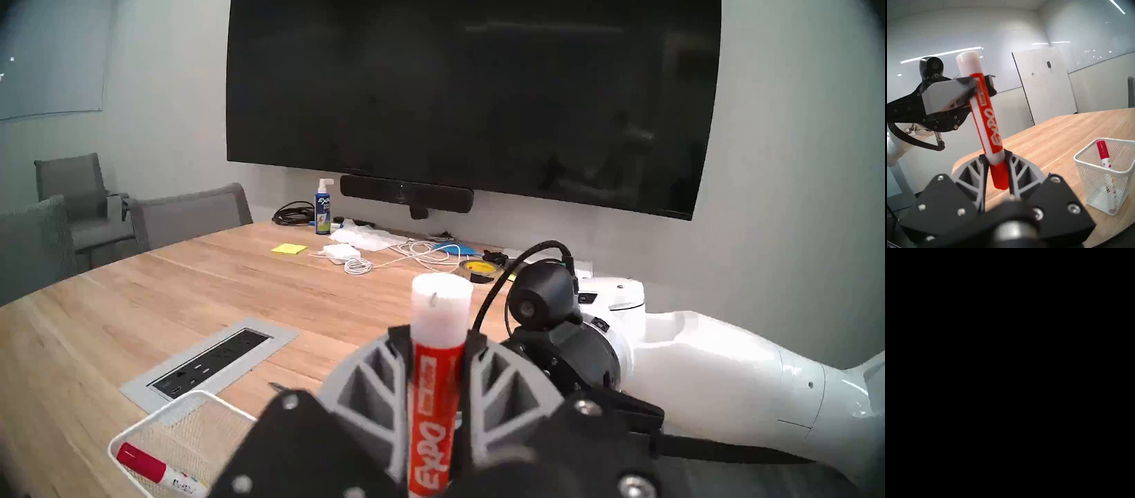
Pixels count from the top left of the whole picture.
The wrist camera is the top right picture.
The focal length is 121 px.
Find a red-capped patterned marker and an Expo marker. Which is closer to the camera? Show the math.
Red-capped patterned marker: pixel (1104, 155), depth ≈ 19.5 cm
Expo marker: pixel (988, 118), depth ≈ 9.5 cm
Compare the depths: 9.5 < 19.5
Answer: Expo marker
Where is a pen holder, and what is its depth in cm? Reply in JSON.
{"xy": [1109, 169], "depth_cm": 13.3}
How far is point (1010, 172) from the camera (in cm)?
8.6
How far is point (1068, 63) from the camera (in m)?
2.47
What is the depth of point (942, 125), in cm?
16.3
